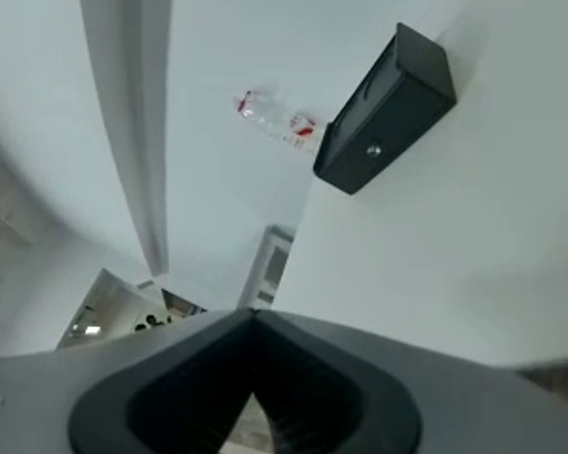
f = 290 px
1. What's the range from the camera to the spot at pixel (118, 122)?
Close to 88.9 centimetres.
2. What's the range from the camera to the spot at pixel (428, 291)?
Close to 23.5 centimetres.
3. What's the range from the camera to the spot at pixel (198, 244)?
Close to 192.3 centimetres.
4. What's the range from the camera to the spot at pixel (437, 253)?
Close to 24.2 centimetres.
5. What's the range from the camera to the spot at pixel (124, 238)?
Close to 201.0 centimetres.
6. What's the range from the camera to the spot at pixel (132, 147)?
Close to 108.7 centimetres.
